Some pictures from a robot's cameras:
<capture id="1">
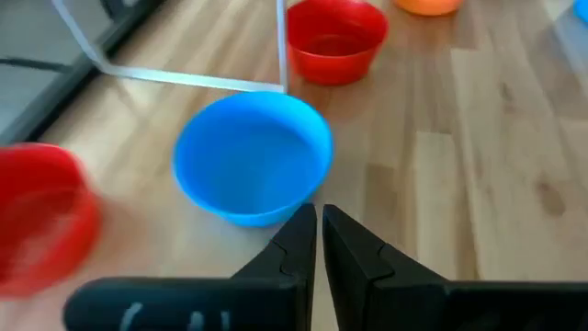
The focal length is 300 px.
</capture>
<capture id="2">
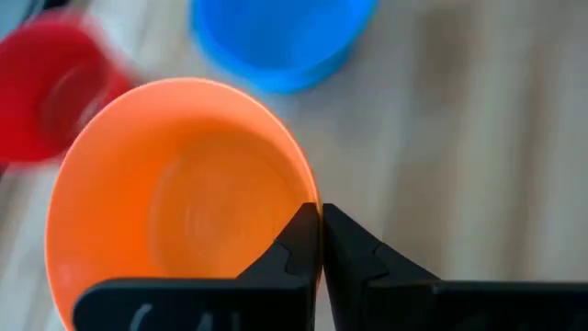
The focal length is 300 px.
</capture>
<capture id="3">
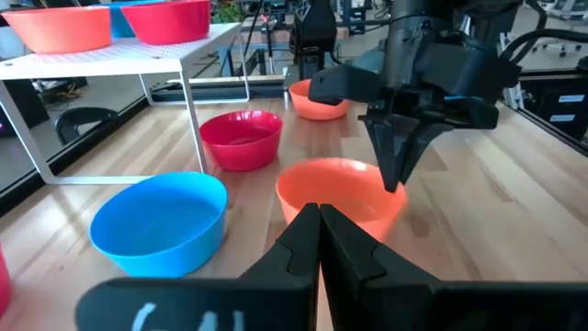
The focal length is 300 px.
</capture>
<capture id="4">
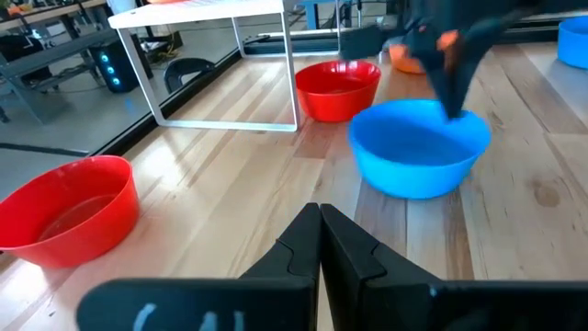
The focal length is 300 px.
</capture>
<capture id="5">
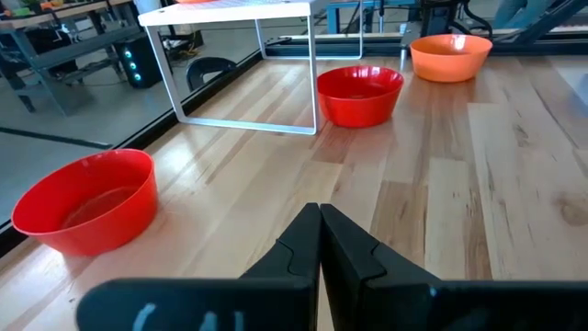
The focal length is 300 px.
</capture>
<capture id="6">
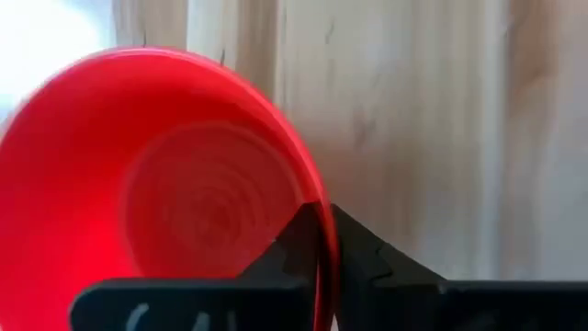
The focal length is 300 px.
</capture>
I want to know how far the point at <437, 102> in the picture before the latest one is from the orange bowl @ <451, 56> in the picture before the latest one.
Around 3.0 inches, point to point.
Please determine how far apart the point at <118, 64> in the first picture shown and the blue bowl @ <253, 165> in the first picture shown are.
Around 8.9 inches, point to point.
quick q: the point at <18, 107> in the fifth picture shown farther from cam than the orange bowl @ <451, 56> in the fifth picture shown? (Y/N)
Y.
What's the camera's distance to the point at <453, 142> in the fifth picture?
Maybe 13.2 inches.
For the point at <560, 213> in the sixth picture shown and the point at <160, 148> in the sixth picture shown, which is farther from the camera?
It would be the point at <160, 148> in the sixth picture shown.
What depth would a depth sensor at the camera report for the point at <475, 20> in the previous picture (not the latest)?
Around 21.7 inches.
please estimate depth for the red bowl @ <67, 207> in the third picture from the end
Somewhere near 12.1 inches.
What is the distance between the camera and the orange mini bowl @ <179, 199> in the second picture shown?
The orange mini bowl @ <179, 199> in the second picture shown sits about 5.6 inches away.
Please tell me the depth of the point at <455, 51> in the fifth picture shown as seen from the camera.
That's 19.6 inches.
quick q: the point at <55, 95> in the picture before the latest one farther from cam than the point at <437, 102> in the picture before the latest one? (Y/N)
Y.
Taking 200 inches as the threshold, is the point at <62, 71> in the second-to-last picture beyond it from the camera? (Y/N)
N.
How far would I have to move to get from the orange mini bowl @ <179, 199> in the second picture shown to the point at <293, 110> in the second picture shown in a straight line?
They're about 3.9 inches apart.
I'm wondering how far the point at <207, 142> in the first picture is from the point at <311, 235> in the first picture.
Estimated: 7.5 inches.
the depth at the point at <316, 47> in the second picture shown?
It's 8.3 inches away.
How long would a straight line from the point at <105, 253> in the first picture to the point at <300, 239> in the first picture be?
Roughly 8.2 inches.
